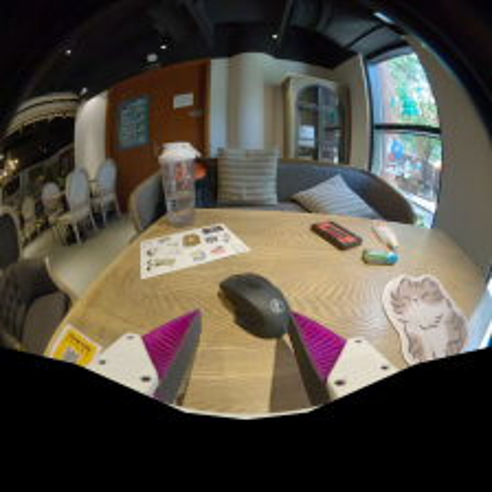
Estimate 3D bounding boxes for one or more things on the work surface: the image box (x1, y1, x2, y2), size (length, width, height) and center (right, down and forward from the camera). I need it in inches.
black computer mouse: [220, 272, 290, 338], [3.9, 2.0, 1.6], [0.5, 3.0, 9.4] in

